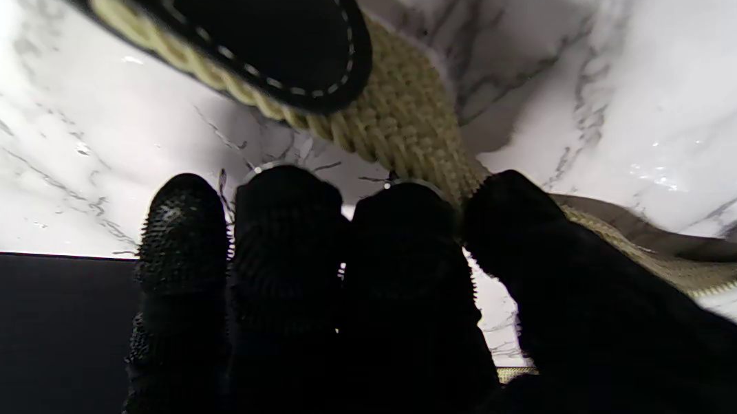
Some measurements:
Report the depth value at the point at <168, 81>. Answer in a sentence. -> That's 9.2 cm.
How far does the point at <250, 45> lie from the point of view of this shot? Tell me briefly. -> 6.7 cm from the camera.
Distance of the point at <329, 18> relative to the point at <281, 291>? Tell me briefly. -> ~5.2 cm
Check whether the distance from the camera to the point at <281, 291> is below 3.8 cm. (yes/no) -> No.
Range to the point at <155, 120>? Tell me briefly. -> 10.1 cm.
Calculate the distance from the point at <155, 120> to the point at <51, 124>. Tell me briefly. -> 2.9 cm or so.
